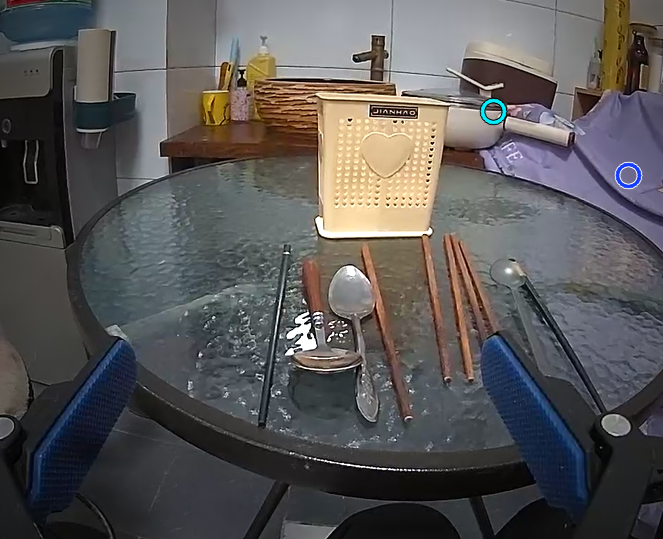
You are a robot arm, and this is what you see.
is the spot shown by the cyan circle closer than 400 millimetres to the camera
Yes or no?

No.

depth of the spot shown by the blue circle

Approx. 827 millimetres.

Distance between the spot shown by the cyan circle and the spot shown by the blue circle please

Approx. 373 millimetres.

